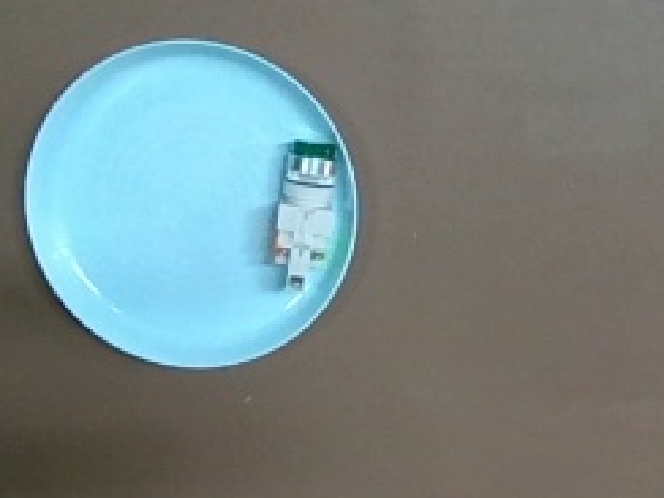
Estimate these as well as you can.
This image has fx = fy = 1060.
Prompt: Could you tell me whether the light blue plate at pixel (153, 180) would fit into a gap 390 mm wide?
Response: Yes

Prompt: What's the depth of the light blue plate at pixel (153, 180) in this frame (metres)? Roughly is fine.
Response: 0.60

